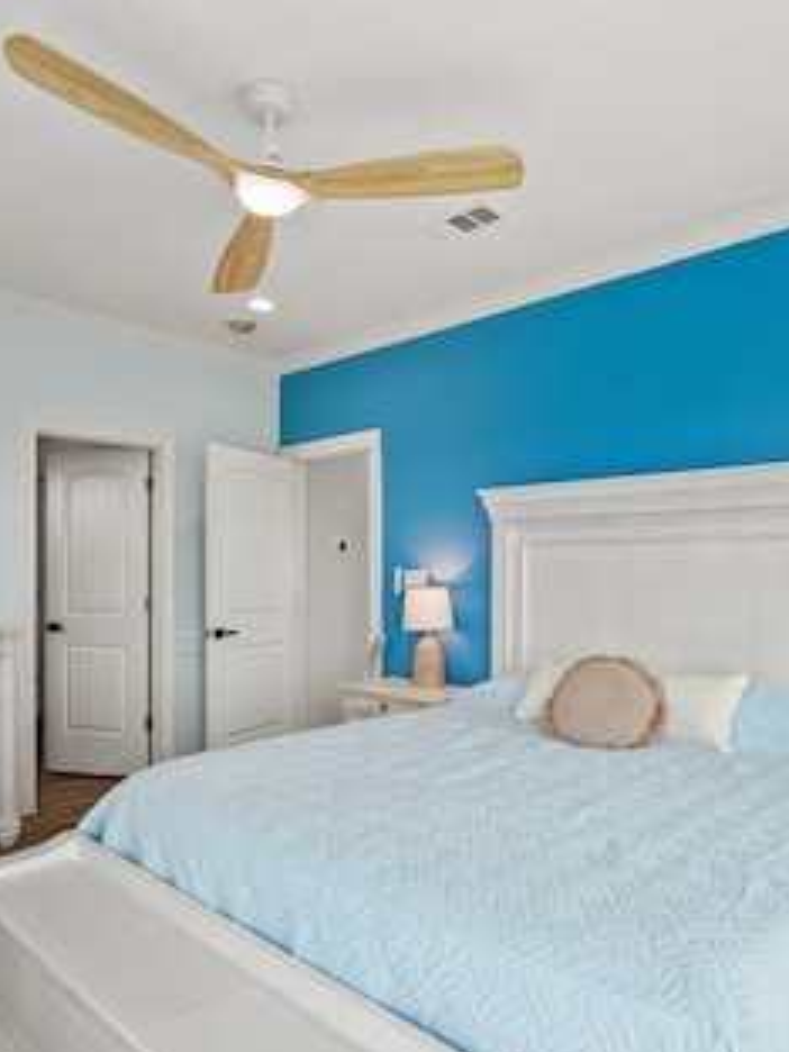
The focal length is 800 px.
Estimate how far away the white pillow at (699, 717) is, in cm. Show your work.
Opposite edges: (659, 681), (751, 681)
Actual span ≈ 31.9 cm
Apparent span = 751 - 659 = 92 px
Distance from the camera = focal length * actual span / apparent span = 800 * 31.9 / 92 = 277.4 cm
